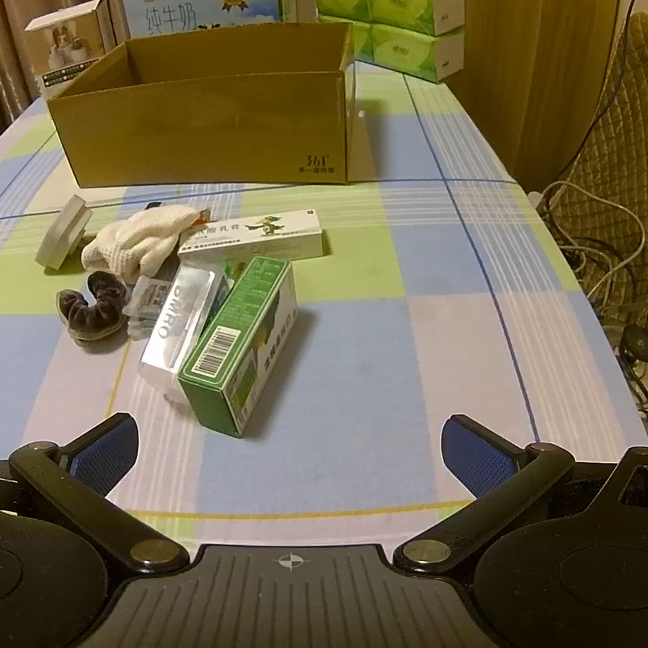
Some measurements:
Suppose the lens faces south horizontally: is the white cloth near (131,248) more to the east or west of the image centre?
east
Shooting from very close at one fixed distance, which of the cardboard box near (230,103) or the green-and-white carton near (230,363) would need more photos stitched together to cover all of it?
the cardboard box
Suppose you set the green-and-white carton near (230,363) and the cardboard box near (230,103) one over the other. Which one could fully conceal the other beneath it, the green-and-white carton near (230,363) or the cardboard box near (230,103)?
the cardboard box
